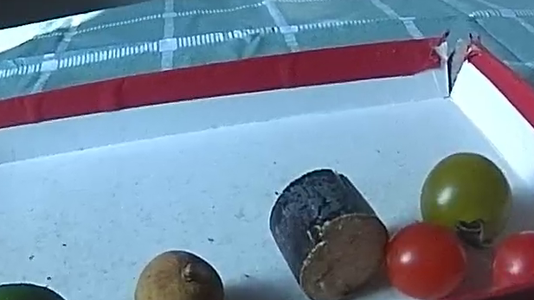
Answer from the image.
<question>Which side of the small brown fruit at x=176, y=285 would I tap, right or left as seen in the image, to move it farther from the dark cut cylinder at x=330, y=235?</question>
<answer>right</answer>
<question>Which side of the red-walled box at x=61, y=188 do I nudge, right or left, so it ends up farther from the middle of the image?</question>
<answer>right</answer>
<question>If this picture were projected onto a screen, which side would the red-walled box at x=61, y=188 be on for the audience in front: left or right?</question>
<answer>left</answer>
